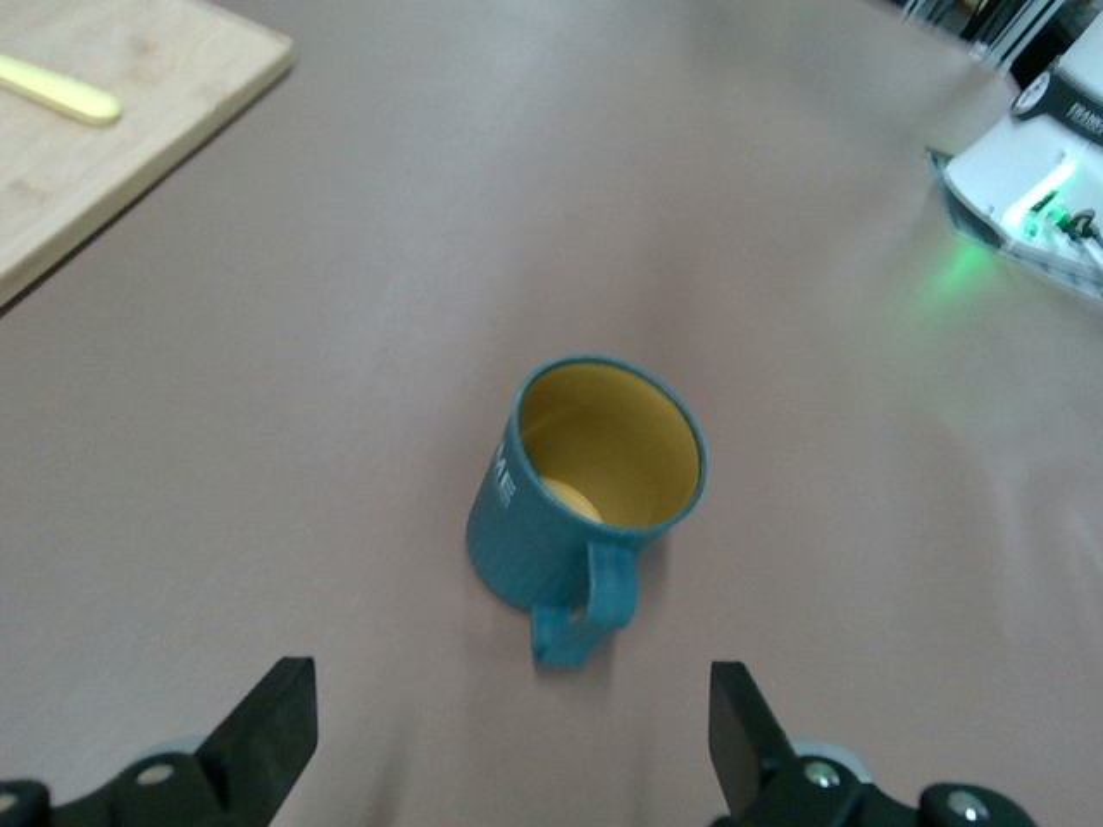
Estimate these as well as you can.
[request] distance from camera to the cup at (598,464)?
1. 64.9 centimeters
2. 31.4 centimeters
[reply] 2. 31.4 centimeters
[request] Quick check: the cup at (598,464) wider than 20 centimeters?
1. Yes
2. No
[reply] 2. No
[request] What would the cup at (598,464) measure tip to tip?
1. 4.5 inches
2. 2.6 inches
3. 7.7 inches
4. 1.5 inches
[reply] 1. 4.5 inches
